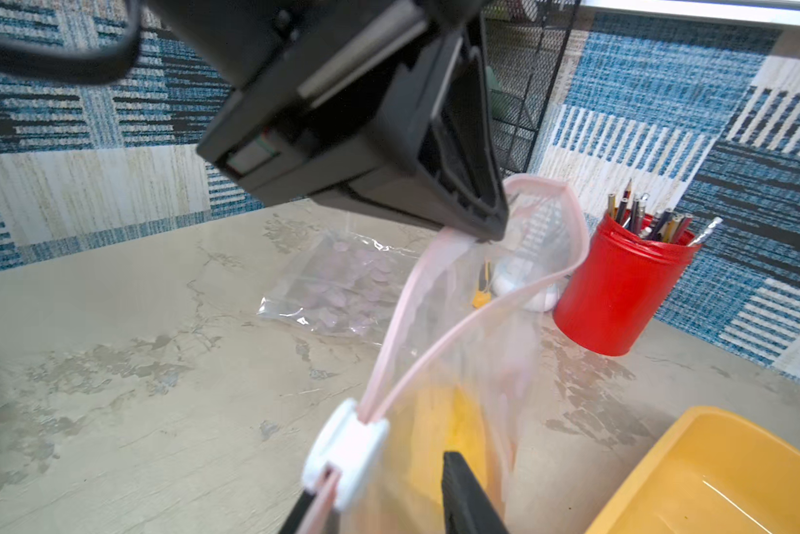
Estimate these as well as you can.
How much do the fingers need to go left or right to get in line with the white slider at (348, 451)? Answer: Left by 0.012 m.
